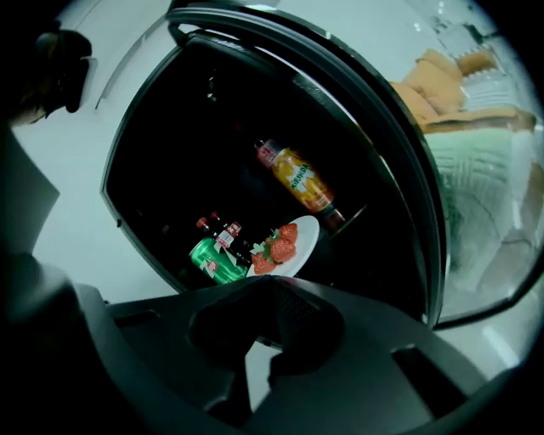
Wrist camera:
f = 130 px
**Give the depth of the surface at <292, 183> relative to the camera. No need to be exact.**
about 8 in

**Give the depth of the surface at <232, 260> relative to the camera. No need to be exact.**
about 9 in

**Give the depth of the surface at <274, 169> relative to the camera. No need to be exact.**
about 8 in

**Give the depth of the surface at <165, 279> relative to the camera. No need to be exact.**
about 7 in

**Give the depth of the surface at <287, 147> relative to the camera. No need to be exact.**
about 7 in

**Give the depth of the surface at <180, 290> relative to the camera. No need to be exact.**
about 7 in

